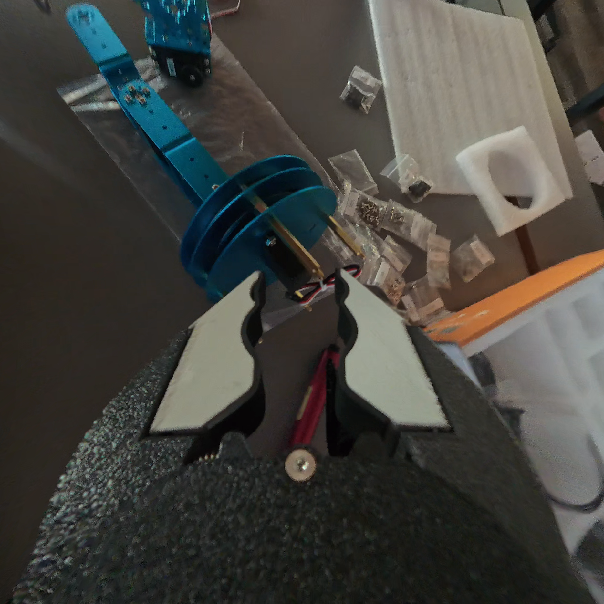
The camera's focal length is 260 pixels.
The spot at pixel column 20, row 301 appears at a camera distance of 212 mm.
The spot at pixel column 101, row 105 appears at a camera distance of 251 mm.
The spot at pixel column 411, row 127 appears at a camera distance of 329 mm.
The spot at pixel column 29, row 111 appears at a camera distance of 236 mm.
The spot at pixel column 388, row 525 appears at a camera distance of 44 mm.
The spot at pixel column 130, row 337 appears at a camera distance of 224 mm.
